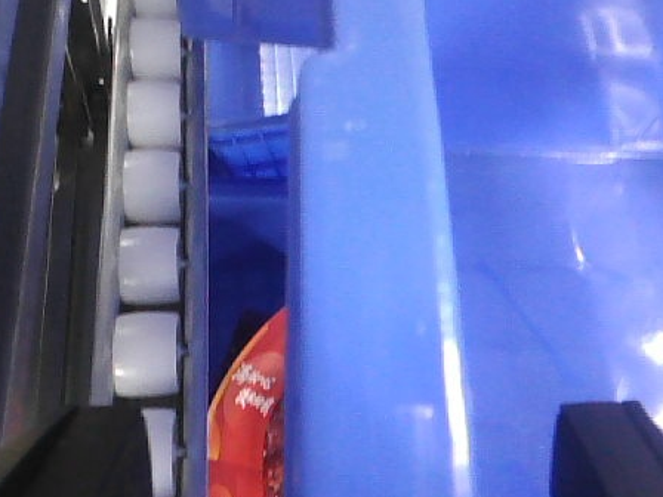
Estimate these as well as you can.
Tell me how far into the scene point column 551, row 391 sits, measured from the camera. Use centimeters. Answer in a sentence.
Relative to the camera, point column 551, row 391 sits at a depth of 27.7cm.
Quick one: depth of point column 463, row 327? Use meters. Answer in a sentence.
Looking through the camera, point column 463, row 327 is about 0.282m away.
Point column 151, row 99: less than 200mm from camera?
no
